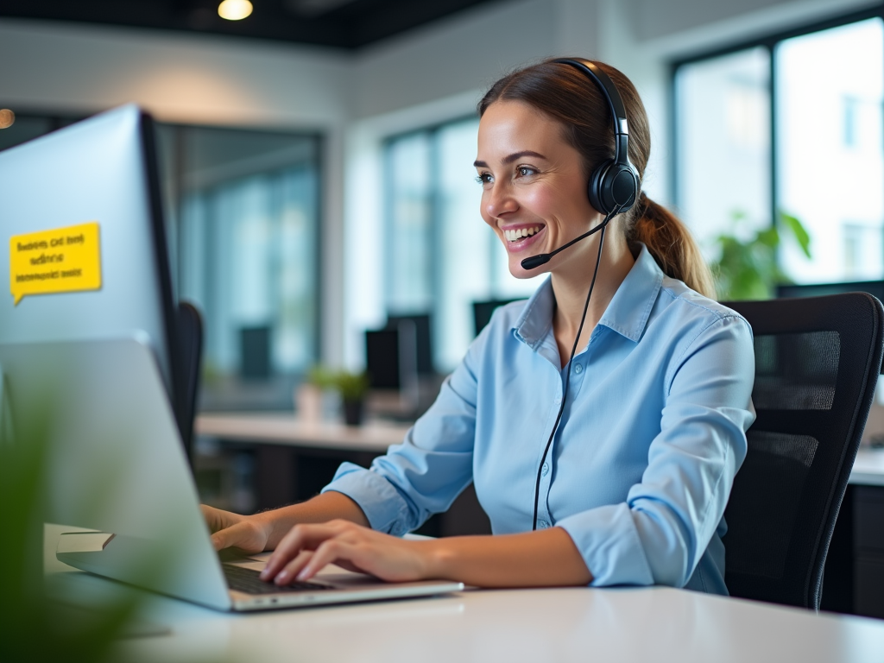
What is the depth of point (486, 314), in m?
3.12
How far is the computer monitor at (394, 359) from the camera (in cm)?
400.4
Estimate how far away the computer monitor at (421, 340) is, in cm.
419.9
